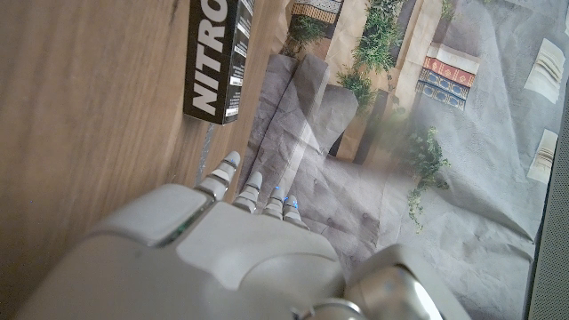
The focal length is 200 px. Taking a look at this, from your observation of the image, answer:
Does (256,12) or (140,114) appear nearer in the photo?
(140,114)

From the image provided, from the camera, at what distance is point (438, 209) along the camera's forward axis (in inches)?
21.89

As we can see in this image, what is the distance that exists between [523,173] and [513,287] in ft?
0.929

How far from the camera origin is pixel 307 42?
527 millimetres

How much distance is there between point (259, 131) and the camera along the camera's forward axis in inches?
20.93

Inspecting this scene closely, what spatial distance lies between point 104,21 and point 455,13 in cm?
75.9

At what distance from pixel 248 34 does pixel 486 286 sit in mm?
777

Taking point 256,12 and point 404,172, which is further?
point 404,172

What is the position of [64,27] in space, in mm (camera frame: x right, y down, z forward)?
(-97, -56, 86)

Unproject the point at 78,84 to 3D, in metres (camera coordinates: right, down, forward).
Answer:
(-0.102, -0.037, 0.097)

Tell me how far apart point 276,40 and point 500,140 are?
658 mm

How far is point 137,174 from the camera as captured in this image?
5.99 inches

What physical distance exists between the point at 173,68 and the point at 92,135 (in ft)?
0.268

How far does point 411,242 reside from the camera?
0.533 meters

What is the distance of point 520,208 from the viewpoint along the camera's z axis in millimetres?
541

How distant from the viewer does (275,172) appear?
525mm

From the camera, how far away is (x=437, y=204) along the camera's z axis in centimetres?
55.7

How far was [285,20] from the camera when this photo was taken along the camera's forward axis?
1.760ft

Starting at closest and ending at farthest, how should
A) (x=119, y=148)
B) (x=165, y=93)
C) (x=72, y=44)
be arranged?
(x=72, y=44) < (x=119, y=148) < (x=165, y=93)

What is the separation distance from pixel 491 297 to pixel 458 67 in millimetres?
571

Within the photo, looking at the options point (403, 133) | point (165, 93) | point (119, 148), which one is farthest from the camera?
point (403, 133)

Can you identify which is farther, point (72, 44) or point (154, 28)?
point (154, 28)

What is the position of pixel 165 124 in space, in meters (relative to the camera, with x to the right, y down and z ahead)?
(-0.105, -0.034, 0.171)
